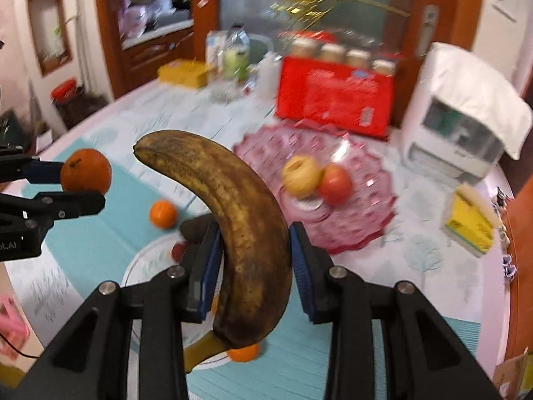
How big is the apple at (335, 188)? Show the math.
Actual size ≈ 6.4 cm
Edges: (330, 205), (342, 167)
Size in pixels = √((342 − 330)² + (205 − 167)²) = 40 px
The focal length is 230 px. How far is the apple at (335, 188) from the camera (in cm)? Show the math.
Depth = focal length × actual size / size in pixels = 230 × 6.4 / 40 = 36.8 cm
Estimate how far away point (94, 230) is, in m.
0.32
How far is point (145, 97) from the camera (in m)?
0.64
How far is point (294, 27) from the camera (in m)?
0.60
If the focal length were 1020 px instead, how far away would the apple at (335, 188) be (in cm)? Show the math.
Depth = focal length × actual size / size in pixels = 1020 × 6.4 / 40 = 163.2 cm
